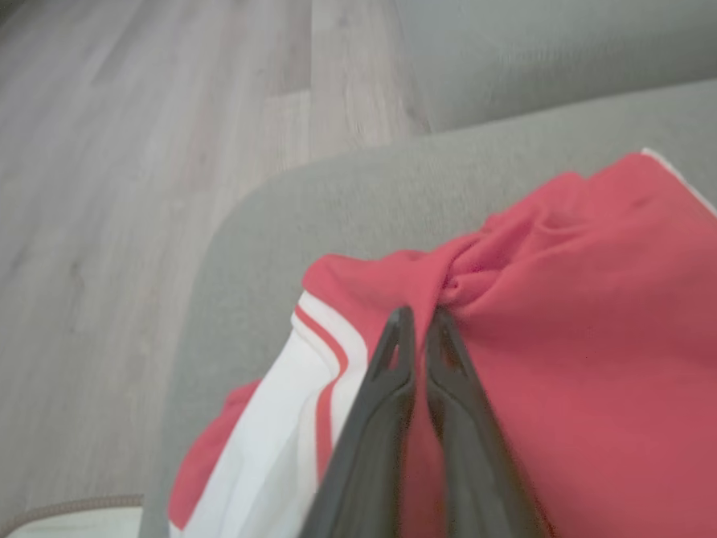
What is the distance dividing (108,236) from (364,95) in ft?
2.182

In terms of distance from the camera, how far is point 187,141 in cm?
106.7

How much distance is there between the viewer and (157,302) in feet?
2.600

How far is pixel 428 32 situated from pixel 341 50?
0.652 m

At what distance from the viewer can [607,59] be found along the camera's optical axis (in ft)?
1.201

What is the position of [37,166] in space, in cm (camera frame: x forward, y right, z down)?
(119.0, -87.2, -28.1)

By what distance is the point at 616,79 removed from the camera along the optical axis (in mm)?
372

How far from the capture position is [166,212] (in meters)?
0.928

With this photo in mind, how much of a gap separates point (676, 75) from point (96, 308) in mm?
984

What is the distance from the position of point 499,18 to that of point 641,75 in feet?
0.536

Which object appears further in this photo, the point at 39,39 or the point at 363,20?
the point at 39,39

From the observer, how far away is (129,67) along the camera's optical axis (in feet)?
4.660

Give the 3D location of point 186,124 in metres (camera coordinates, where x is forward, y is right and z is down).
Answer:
(1.120, -0.448, -0.381)

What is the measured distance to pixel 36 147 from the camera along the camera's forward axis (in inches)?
49.42

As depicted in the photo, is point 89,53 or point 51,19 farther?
point 51,19

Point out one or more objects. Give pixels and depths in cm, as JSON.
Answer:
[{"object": "pale wood floor", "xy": [66, 179], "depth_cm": 111.0}, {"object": "white basket", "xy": [57, 525], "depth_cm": 43.9}]

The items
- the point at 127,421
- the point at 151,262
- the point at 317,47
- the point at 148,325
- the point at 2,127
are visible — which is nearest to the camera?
the point at 127,421

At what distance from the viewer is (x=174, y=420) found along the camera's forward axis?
0.725 feet
